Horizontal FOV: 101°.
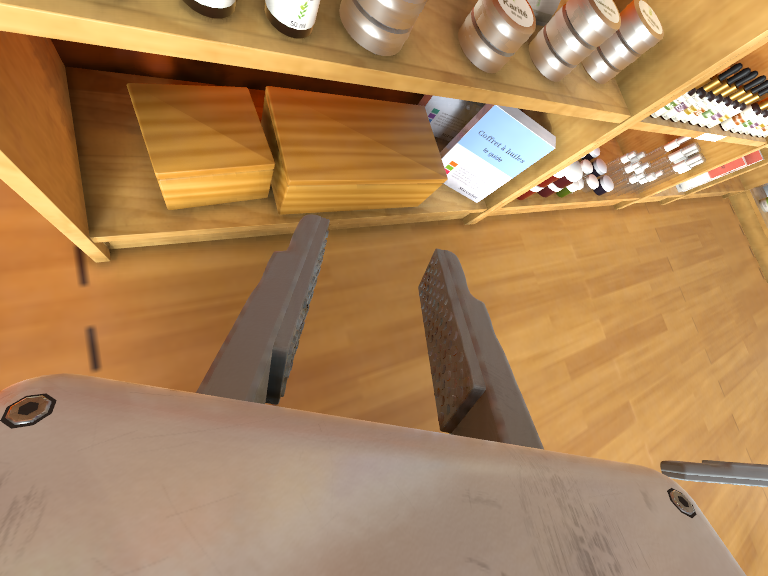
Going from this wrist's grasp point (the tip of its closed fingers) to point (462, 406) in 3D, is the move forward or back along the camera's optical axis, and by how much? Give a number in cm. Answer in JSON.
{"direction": "back", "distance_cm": 6.2}

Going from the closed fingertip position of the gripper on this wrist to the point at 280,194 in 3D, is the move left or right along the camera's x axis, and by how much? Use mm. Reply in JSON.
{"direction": "left", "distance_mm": 165}

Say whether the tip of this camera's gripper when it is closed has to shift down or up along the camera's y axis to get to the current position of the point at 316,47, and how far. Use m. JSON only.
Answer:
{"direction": "up", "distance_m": 0.180}

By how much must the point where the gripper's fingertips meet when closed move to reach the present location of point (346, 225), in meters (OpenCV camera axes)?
(-0.078, -0.116, 0.544)

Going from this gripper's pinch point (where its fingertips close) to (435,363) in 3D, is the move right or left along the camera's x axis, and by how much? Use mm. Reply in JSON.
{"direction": "right", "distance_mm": 20}

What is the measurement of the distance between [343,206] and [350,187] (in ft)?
0.23

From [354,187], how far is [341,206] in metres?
0.07

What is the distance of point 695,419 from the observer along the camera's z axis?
44.42 inches

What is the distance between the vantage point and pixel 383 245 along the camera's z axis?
2.426ft

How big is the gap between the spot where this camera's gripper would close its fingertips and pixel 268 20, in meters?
0.23

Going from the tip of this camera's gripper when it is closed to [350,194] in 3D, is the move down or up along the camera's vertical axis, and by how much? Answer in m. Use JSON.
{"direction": "up", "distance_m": 0.142}

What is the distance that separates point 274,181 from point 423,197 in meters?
0.29

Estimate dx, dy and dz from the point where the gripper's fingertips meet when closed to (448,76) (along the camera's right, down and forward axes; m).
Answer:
(0.070, -0.201, 0.186)

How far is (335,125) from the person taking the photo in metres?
0.52

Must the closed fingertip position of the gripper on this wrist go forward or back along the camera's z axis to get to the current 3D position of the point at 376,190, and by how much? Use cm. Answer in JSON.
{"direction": "forward", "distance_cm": 41.8}

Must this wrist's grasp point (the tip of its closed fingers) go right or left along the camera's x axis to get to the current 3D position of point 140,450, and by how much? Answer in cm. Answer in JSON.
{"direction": "left", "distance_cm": 2.5}

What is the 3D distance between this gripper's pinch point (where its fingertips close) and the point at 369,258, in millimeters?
572

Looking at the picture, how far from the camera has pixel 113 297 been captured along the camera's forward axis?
1.633 feet

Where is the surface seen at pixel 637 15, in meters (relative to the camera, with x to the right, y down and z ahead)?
(0.329, -0.354, 0.412)

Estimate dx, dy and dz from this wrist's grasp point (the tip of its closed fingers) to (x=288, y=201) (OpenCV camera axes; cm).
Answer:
(-15.2, -12.0, 37.1)
